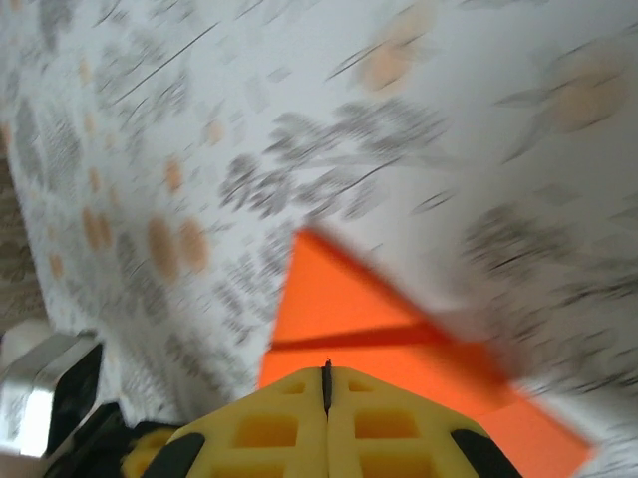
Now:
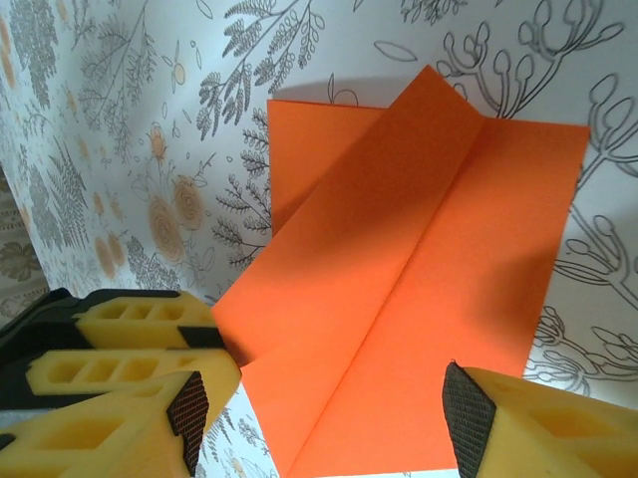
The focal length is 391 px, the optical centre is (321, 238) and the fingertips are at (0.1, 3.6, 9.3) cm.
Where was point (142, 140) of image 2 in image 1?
[157, 159]
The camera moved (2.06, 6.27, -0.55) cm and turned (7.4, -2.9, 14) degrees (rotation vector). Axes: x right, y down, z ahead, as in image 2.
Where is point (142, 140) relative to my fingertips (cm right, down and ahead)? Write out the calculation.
Same point in image 1: (157, 159)
Lens distortion: small
Corrected for the turn = (157, 159) rotated by (-7.4, 2.9, -14) degrees = (174, 249)
Shift in y = 249 - 140 = 109 px
Pixels from centre = 249 - 238 = 11 px
Depth = (focal length * move down - pixels from centre * move ahead) / shift = (391 * 6.27 - 11 * (-0.55)) / 109 = (2451.57 - (-6.05)) / 109 = 2457.62 / 109 = 22.5 cm
Right of the camera ≈ -10.5 cm
Down from the camera ≈ -5.7 cm
From the fingertips = (right, down, depth) - fingertips = (-10.5, -5.7, 22.5) - (0.1, 3.6, 9.3) = (-10.6, -9.3, 13.2) cm
Would the fingertips close on that exact spot? no
